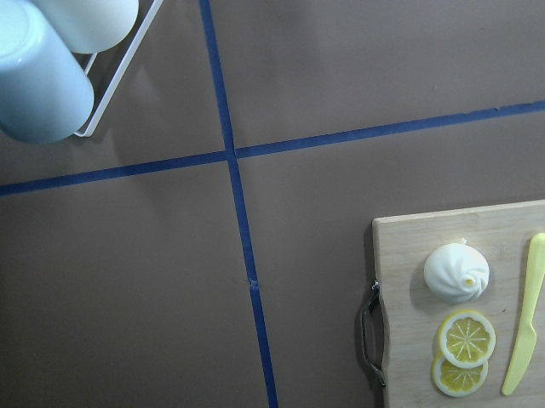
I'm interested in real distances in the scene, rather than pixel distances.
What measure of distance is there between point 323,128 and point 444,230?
157 millimetres

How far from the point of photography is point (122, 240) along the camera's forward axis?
15.76 inches

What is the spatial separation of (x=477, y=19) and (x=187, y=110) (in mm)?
292

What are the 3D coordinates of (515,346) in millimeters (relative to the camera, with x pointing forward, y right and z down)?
(408, 251, 145)

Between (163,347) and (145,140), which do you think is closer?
(145,140)

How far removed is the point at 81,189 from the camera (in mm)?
392

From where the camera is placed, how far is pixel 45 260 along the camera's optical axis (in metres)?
0.40

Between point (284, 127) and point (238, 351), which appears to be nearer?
point (284, 127)

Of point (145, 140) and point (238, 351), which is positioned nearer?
point (145, 140)

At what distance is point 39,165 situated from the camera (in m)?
0.39

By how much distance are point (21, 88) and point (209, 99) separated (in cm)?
17.2

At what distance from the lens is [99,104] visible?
379 millimetres

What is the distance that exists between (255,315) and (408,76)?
0.29 metres

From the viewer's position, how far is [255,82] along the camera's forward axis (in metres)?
0.38

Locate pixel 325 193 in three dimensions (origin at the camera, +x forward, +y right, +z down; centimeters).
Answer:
(39.9, 5.3, -1.3)

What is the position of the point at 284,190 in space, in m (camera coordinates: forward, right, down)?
(0.397, 0.012, -0.016)

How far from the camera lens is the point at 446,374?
409mm

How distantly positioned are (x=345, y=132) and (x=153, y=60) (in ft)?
0.64

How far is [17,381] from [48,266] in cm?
13.4

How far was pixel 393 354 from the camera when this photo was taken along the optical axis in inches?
16.16

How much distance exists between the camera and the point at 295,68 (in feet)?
1.25
